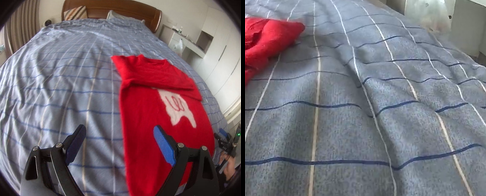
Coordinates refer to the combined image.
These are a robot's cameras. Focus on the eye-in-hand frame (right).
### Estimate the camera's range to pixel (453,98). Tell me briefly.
The camera is 19.6 cm from pixel (453,98).

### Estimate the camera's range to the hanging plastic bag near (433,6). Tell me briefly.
The camera is 143.7 cm from the hanging plastic bag near (433,6).

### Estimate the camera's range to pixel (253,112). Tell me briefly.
The camera is 15.2 cm from pixel (253,112).

